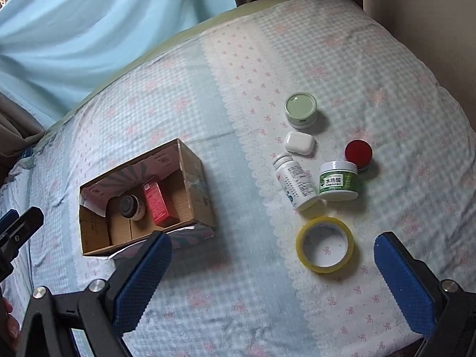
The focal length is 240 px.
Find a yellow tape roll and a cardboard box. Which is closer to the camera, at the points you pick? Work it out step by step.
Yellow tape roll: pixel (324, 244), depth ≈ 40.7 cm
Cardboard box: pixel (106, 231), depth ≈ 48.2 cm
Compare the depths: 40.7 < 48.2
Closer to the camera: yellow tape roll
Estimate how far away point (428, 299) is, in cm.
5.9
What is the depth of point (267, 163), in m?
0.49
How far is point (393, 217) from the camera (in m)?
0.39
